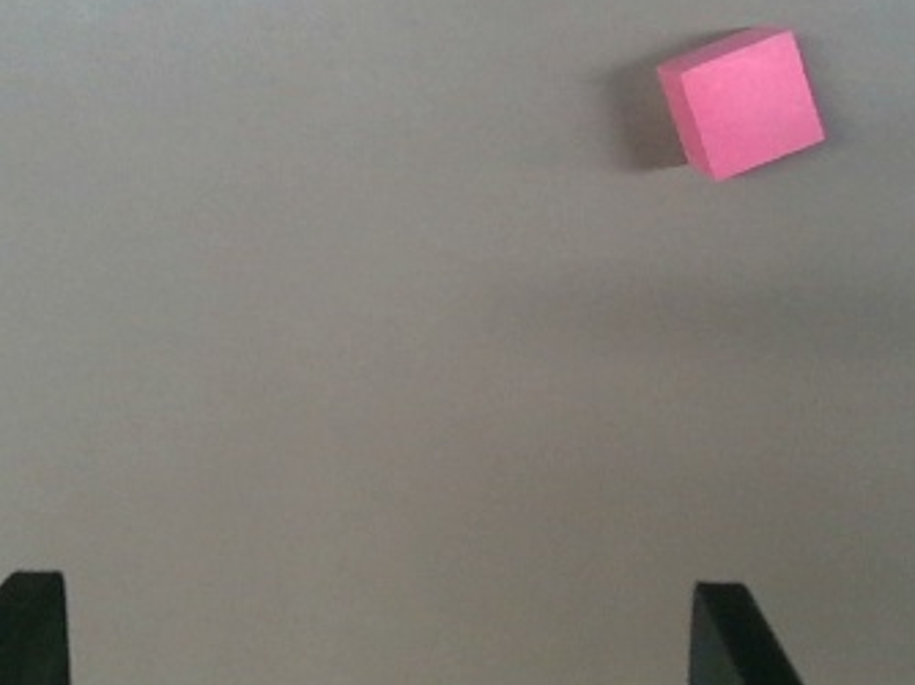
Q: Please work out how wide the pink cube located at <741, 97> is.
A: 2.6 inches, roughly.
